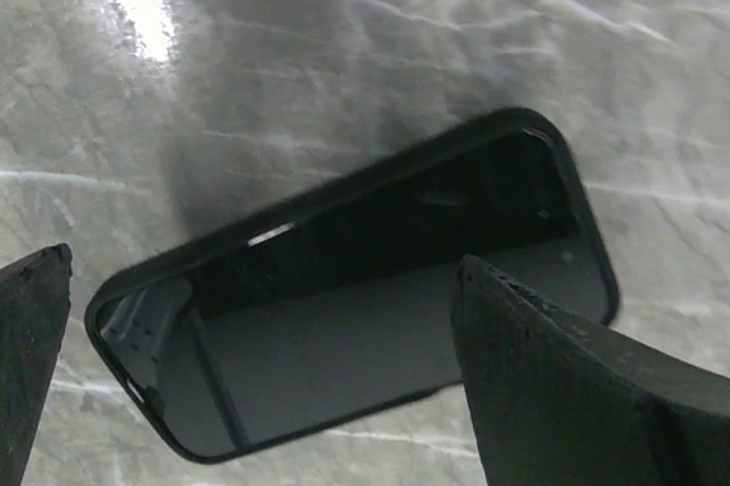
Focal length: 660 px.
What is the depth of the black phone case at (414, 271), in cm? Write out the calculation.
Physical span ~ 15.7 cm
Edge pixels: (123, 387), (588, 203)
Apparent span = sqrt((588 - 123)**2 + (387 - 203)**2) = 500 px
Depth = focal length * physical span / apparent span = 660 * 15.7 / 500 = 20.7 cm
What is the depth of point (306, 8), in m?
0.169
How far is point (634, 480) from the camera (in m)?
0.072
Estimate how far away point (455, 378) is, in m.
0.211
